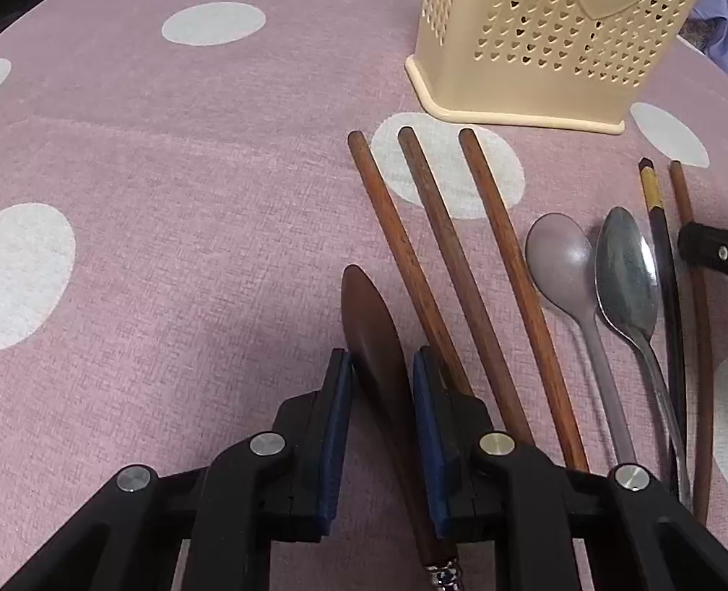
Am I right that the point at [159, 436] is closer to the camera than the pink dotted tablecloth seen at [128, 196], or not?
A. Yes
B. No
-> A.
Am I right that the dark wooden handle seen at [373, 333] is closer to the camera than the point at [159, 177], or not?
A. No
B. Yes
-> B.
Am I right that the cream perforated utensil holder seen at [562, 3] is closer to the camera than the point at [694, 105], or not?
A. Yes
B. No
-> A.
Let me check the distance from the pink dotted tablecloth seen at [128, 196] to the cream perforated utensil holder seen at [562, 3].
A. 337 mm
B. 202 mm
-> B.
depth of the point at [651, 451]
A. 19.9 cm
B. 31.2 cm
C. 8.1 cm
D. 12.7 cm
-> D.
